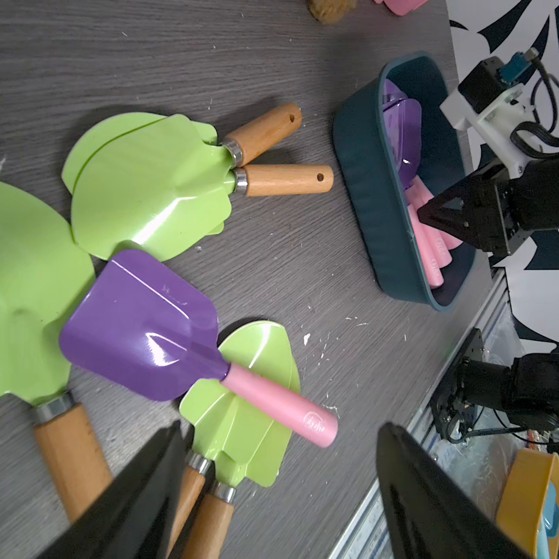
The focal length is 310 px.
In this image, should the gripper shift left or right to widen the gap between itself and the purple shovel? right
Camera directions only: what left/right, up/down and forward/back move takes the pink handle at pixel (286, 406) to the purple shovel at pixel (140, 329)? 3.5 in left, 2.4 in up and 1.6 in back
